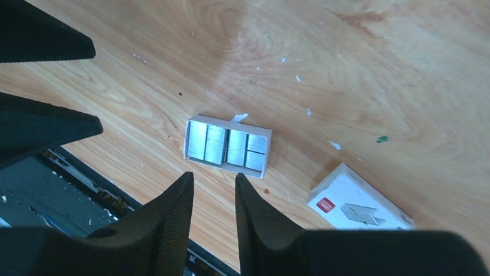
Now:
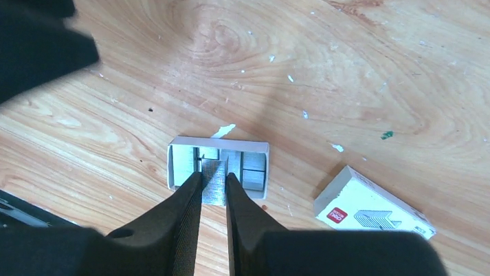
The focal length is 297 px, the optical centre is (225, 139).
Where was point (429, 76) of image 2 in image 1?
[425, 89]
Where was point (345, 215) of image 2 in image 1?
[333, 206]
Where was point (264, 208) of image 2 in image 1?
[267, 193]
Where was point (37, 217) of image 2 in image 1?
[85, 174]
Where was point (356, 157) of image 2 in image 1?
[351, 157]
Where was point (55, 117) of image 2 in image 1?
[107, 92]
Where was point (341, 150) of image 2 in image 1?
[338, 148]
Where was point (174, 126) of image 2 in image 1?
[197, 109]
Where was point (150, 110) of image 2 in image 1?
[180, 94]
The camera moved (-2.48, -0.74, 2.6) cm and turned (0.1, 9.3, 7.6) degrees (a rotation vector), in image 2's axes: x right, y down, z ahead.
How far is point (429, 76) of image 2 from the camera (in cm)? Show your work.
In image 1: (425, 89)
Lens distortion: small
Corrected for the turn = (425, 89) rotated by (-0.1, -9.3, -7.6) degrees = (354, 73)
Parallax in x = 354 - 429 = -75 px
Pixels from centre = 354 - 225 = 129 px
Depth = (focal length * move right - pixels from centre * move ahead) / parallax = (297 * (-2.48) - 129 * 2.6) / (-75) = (-736.56 - 335.4) / (-75) = -1071.96 / (-75) = 14.3 cm
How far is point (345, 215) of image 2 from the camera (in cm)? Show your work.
In image 1: (333, 206)
Lens distortion: small
Corrected for the turn = (333, 206) rotated by (-0.1, -9.3, -7.6) degrees = (289, 192)
Parallax in x = 289 - 345 = -56 px
Pixels from centre = 289 - 225 = 64 px
Depth = (focal length * move right - pixels from centre * move ahead) / parallax = (297 * (-2.48) - 64 * 2.6) / (-56) = (-736.56 - 166.4) / (-56) = -902.96 / (-56) = 16.1 cm
